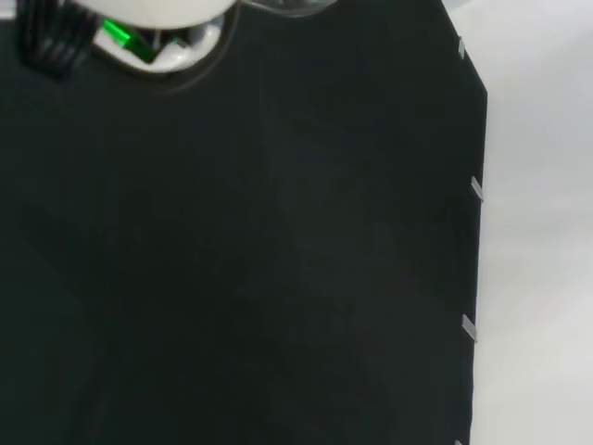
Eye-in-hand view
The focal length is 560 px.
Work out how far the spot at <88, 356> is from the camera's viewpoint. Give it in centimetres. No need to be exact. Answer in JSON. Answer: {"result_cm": 32}
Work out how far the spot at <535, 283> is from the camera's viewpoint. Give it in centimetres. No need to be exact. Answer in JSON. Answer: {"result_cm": 76}
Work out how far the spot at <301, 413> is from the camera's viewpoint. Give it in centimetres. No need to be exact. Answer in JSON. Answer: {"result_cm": 45}
